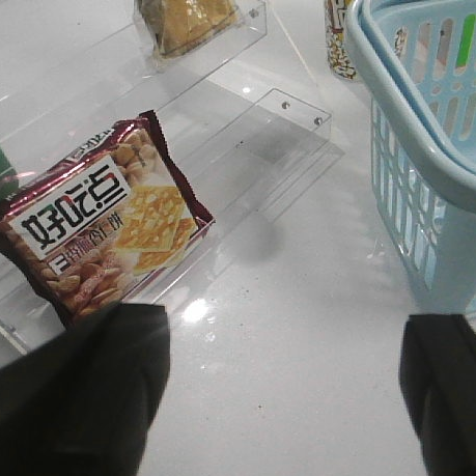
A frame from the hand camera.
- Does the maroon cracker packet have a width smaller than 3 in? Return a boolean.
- False
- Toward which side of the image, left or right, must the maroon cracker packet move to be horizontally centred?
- Right.
